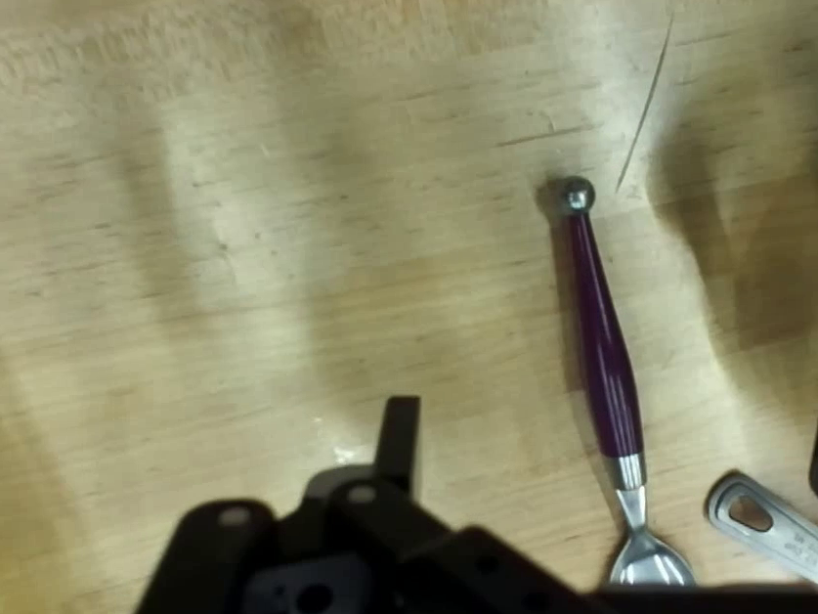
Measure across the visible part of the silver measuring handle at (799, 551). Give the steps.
True size ≈ 1.7 cm
Endpoints: (788, 570), (816, 525)
Apparent size = sqrt((816 - 788)^2 + (570 - 525)^2) = 53 px
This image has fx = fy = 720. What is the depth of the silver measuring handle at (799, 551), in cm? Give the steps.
Depth = focal length * true size / apparent size = 720 * 1.7 / 53 = 23.1 cm
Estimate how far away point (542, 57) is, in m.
0.203
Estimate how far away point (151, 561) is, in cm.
21.7
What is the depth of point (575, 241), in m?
0.207
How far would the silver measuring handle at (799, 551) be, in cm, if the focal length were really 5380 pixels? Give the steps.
Depth = focal length * true size / apparent size = 5380 * 1.7 / 53 = 172.6 cm
